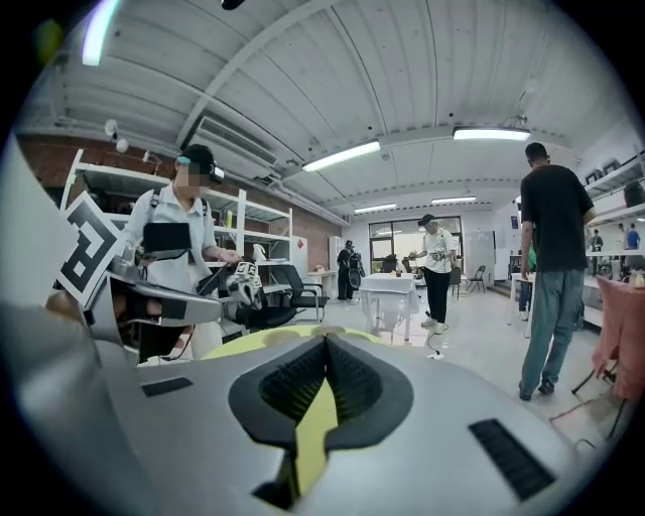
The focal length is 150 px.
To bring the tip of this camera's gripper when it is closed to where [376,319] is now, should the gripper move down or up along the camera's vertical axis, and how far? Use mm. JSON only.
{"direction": "down", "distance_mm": 1008}

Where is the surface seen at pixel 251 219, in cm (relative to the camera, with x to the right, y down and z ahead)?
(-143.7, -73.9, 263.3)

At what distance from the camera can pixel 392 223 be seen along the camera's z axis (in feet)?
17.239

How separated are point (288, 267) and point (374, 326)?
1.639 meters

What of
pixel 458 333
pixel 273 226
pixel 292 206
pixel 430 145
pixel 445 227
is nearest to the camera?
pixel 458 333

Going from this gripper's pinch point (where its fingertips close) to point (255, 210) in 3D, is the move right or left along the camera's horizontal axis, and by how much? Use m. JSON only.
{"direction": "left", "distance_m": 1.142}

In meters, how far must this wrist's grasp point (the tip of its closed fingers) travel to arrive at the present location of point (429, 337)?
2.333

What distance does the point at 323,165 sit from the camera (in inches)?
86.99

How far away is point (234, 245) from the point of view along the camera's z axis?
229.0 cm

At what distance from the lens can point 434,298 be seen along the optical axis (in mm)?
2059

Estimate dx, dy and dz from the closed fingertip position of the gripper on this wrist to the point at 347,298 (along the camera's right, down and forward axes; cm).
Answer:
(51.1, 101.6, 384.7)

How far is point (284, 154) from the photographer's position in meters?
2.367

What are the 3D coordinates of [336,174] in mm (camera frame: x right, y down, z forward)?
(177, -1883, 3170)

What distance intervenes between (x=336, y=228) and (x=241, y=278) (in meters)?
5.577

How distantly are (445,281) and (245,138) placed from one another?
3.462 metres

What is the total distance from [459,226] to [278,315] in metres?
6.045

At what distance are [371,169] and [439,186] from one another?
6.384 feet

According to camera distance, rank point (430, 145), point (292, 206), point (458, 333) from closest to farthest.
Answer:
point (458, 333)
point (430, 145)
point (292, 206)

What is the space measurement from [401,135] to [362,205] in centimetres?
321.2

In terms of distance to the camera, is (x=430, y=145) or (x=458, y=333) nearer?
(x=458, y=333)

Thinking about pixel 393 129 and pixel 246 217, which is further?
pixel 246 217

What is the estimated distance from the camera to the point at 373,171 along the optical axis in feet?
9.909

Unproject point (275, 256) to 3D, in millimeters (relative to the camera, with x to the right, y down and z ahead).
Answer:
(-1042, -42, 2928)

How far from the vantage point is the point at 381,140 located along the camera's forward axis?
1928 millimetres

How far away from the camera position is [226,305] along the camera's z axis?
2.118 metres

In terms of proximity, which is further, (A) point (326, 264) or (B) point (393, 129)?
(A) point (326, 264)

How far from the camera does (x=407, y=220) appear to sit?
5051 mm
